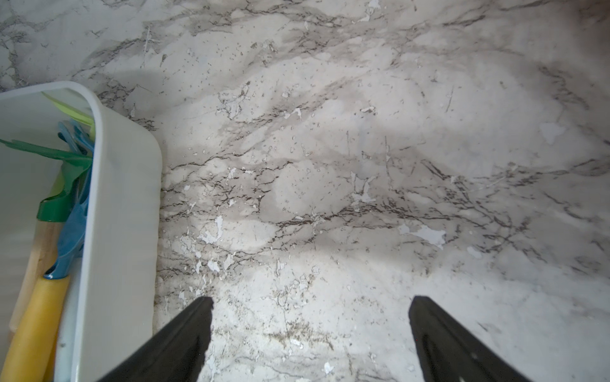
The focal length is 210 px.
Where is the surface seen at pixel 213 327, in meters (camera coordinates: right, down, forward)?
(-0.079, 0.110, 0.182)

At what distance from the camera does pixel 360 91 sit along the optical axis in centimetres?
18.1

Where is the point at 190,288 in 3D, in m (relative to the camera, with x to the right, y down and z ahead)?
(-0.103, 0.082, 0.190)

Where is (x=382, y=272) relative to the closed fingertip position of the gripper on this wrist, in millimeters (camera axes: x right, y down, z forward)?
(58, 7, 66)

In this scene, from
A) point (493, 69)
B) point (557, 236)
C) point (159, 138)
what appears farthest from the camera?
point (159, 138)

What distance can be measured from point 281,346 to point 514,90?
0.255 meters

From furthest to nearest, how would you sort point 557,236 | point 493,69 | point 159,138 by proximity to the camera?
1. point 159,138
2. point 493,69
3. point 557,236

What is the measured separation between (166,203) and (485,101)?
11.18 inches

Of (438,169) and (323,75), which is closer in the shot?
(438,169)

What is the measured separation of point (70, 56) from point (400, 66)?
370 millimetres

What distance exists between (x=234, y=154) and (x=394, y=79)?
15.0cm

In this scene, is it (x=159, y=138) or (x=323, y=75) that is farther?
(x=159, y=138)

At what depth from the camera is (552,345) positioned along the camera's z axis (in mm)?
137

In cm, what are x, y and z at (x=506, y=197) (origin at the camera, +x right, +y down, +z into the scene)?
(14.3, 0.5, 15.2)

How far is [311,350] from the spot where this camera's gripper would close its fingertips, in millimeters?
96

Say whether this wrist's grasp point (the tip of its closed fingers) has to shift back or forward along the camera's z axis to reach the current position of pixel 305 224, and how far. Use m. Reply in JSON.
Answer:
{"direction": "forward", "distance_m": 0.082}

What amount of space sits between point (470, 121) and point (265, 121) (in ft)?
0.542

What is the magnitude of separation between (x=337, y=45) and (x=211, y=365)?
0.914 feet

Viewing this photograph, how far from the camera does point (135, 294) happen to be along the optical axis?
0.169 meters

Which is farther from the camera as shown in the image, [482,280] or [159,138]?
[159,138]

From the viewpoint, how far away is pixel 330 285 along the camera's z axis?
0.168 m

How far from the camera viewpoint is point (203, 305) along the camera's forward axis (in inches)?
3.56

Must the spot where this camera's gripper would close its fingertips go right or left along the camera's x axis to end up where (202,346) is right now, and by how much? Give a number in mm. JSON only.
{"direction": "left", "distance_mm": 44}

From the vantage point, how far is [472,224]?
0.154m

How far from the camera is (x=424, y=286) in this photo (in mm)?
155

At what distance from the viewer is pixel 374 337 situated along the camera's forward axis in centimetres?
15.8

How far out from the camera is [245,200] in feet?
0.623
